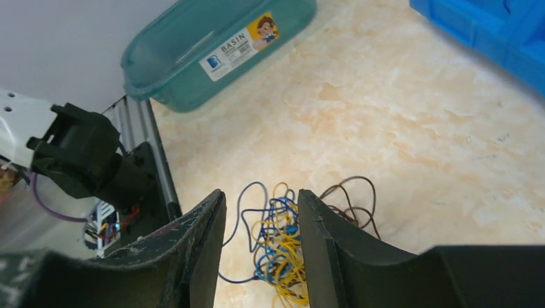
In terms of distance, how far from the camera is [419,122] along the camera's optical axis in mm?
302

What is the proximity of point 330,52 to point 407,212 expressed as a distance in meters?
0.26

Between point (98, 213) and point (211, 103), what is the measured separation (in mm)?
244

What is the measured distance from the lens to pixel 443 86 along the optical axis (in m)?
0.31

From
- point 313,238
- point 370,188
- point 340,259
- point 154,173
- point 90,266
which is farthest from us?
point 154,173

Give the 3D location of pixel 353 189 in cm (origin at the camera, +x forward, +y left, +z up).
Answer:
(29.5, -8.0, -3.5)

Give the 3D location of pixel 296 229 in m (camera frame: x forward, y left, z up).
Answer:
(0.283, -0.022, -0.072)

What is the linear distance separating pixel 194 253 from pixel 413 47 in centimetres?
37.2

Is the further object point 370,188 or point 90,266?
point 370,188

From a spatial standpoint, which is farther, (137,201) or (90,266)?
(137,201)

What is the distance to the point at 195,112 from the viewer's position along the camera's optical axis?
493mm

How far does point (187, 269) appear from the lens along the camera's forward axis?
78mm

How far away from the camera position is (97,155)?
337mm

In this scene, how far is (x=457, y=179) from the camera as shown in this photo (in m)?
0.26

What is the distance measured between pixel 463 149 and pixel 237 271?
9.59 inches

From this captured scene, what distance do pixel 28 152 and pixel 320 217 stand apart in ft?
1.09

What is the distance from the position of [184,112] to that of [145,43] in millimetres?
192

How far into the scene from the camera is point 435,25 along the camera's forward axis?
333 millimetres

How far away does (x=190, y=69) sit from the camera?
427 mm

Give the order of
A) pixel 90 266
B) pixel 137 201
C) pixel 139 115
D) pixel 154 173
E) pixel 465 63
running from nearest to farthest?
pixel 90 266, pixel 465 63, pixel 137 201, pixel 154 173, pixel 139 115

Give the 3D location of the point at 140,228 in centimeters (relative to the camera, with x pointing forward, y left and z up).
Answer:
(38.2, 17.0, -9.6)

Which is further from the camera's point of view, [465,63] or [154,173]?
[154,173]

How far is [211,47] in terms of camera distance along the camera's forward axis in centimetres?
41.8
